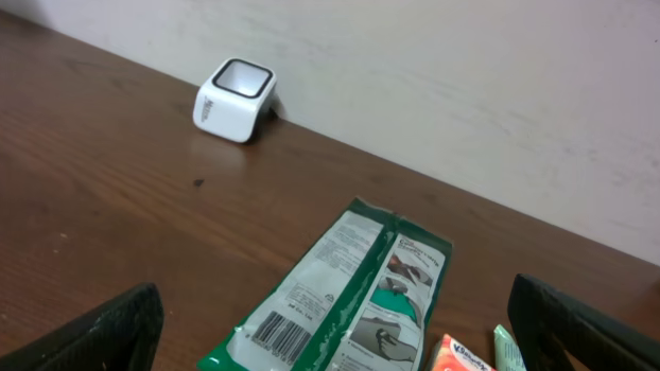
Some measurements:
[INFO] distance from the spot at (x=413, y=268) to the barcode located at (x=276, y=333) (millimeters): 167
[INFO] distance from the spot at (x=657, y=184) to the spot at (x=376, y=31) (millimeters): 506
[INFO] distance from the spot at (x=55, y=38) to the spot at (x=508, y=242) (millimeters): 838
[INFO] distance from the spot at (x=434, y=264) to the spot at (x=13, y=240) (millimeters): 385
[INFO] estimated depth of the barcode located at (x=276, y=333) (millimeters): 256
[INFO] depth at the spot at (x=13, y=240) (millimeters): 266
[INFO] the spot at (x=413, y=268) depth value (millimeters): 362
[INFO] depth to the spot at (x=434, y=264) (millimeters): 384
